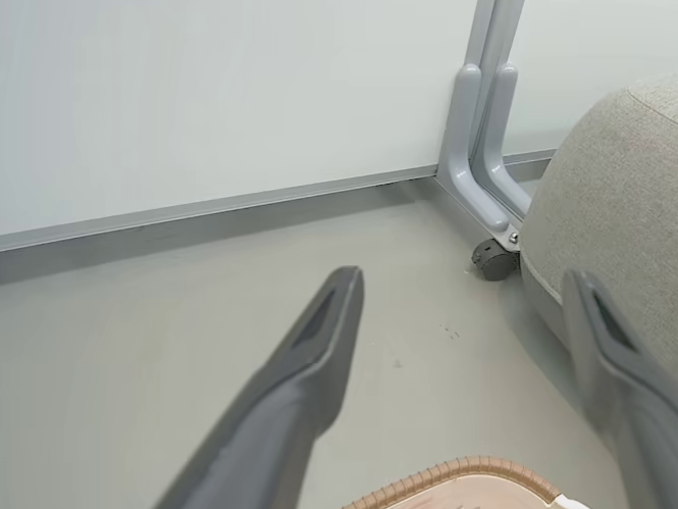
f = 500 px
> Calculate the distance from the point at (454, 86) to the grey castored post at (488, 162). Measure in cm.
12.9 cm
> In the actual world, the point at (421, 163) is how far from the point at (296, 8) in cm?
28.6 cm
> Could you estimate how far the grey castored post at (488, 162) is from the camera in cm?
72.7 cm
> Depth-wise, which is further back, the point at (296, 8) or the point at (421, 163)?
the point at (421, 163)
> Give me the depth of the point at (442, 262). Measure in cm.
69.1 cm
